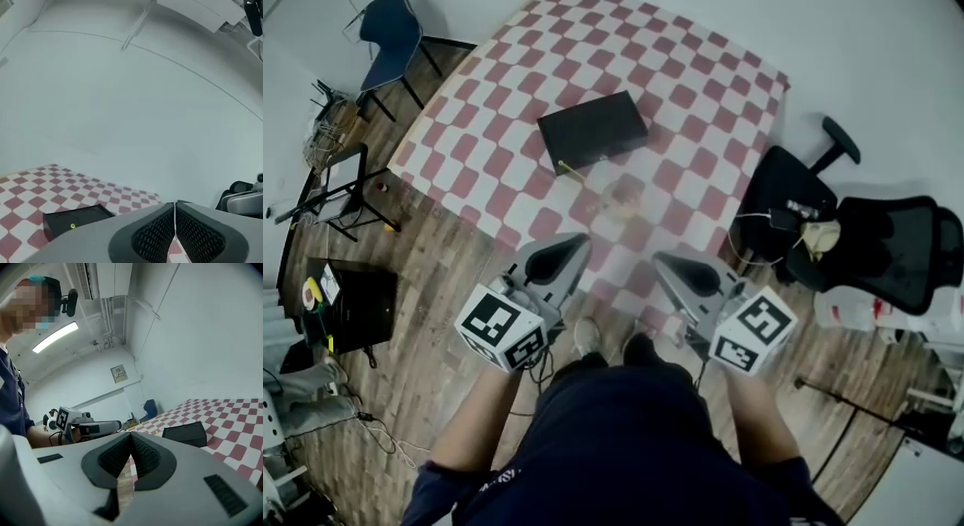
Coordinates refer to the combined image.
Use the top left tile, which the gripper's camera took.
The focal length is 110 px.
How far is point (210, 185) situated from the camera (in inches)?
36.31

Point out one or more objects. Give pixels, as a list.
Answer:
- black box (77, 219)

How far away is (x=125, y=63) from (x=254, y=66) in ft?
7.37

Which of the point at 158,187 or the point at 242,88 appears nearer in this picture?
the point at 158,187

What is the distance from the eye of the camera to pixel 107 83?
1095mm

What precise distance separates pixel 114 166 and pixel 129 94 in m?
0.66

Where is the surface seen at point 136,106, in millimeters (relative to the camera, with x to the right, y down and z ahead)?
(36, -225, 1054)

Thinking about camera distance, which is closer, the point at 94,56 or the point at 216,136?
the point at 216,136

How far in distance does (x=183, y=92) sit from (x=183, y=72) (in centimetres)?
25.6

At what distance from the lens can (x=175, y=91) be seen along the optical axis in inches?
42.02

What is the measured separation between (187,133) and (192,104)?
0.32 meters

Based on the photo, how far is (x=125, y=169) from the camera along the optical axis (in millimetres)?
988

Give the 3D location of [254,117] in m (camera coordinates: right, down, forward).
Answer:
(1.719, -0.285, 1.003)

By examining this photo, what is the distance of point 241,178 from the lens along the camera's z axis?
0.90 m

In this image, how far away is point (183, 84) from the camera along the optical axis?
1.08 metres

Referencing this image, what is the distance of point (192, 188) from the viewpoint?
93.2cm

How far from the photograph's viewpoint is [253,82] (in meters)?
1.08

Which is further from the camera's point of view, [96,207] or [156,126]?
[156,126]
